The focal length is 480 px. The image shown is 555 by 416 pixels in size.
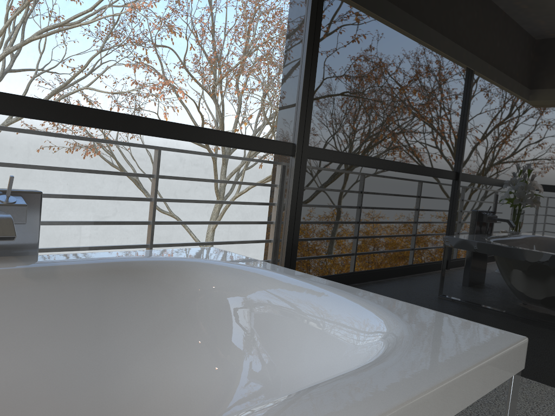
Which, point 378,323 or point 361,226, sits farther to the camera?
point 361,226

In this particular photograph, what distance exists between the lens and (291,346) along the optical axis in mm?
1530

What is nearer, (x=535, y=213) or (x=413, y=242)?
(x=535, y=213)

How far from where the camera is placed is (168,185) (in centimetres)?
434

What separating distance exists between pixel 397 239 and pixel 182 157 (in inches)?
91.1

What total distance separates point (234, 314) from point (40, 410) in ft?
2.12

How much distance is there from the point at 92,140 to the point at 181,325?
421 cm

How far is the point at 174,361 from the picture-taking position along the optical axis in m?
1.63

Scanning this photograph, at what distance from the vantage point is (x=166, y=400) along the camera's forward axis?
156 cm

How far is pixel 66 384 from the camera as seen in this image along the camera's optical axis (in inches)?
56.2

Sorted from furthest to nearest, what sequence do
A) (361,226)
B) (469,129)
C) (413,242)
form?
(361,226) → (413,242) → (469,129)

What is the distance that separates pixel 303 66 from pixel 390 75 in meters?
0.66

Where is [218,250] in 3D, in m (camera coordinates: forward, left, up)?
(2.07, 0.26, -0.20)

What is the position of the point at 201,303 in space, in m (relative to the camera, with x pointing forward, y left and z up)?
(1.72, 0.27, -0.36)

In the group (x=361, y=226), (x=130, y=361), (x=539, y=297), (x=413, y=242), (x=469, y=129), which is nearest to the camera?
(x=130, y=361)

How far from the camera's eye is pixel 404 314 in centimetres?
135

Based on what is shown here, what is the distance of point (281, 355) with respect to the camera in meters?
1.55

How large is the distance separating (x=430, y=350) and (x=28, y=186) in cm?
330

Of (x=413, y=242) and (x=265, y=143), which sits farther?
(x=265, y=143)

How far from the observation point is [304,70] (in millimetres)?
3293

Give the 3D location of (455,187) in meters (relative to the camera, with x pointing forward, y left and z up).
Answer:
(2.60, -0.96, 0.09)

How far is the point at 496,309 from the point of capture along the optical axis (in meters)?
2.43

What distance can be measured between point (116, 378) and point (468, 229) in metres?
1.88
